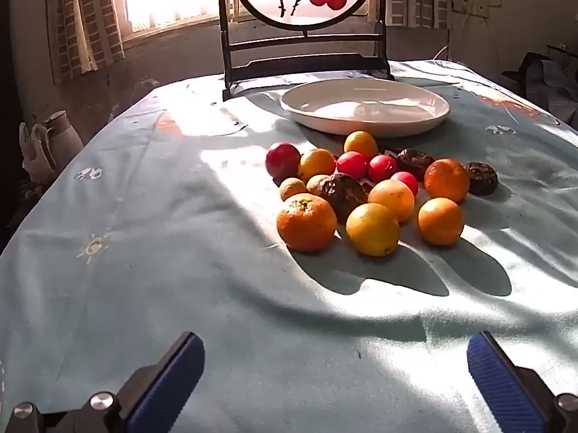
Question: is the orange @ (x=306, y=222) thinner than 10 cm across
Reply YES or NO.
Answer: YES.

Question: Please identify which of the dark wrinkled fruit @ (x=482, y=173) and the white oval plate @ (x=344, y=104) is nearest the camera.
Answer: dark wrinkled fruit

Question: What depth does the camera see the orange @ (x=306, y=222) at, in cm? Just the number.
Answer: 23

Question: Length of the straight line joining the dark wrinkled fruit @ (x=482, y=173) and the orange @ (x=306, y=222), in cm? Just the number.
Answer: 20

